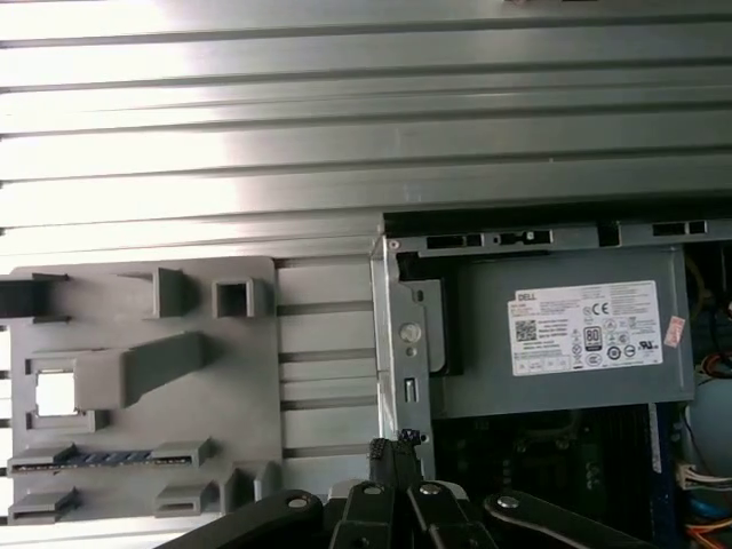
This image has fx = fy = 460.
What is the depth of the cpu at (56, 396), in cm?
37.2
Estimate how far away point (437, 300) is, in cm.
21.5
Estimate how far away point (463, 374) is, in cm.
22.5
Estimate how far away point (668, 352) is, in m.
0.229
